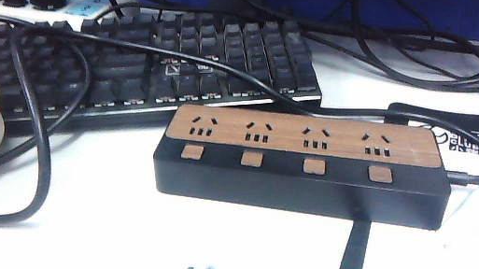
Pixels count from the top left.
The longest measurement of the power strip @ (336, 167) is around 0.20 metres.
